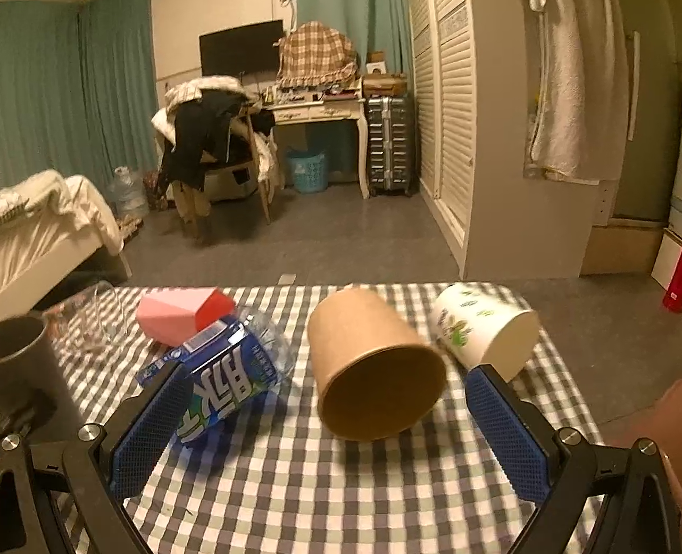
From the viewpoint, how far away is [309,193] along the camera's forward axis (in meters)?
2.43

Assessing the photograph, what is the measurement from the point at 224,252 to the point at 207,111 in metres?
0.74

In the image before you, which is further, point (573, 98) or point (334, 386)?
point (573, 98)

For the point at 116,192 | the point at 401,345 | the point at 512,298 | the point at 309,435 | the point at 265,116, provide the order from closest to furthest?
the point at 401,345
the point at 309,435
the point at 512,298
the point at 265,116
the point at 116,192

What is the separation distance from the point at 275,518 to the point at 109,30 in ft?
13.01

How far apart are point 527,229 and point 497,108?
0.48 metres

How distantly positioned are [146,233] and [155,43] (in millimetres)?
1895

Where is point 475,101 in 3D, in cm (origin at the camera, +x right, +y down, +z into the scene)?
(45.6, -58.4, 92.2)

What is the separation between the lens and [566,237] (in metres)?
1.13

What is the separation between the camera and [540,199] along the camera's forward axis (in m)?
1.06

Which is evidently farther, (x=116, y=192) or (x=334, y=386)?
(x=116, y=192)

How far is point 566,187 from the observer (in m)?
1.02

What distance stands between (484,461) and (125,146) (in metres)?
3.68

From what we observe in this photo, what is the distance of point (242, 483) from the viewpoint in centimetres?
18.2

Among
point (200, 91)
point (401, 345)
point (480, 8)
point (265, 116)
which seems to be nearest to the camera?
point (401, 345)

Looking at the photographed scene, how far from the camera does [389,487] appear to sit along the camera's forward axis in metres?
0.18

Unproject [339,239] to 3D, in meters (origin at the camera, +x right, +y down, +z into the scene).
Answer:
(-0.007, -0.201, 1.741)

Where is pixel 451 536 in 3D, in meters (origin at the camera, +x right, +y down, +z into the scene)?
(0.067, 0.155, 0.143)

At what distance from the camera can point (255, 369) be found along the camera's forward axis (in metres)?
0.22

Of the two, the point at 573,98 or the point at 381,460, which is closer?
the point at 381,460

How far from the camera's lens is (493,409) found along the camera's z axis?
3.37 inches

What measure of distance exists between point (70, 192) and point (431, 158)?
6.577 ft

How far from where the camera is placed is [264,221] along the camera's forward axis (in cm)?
201.3
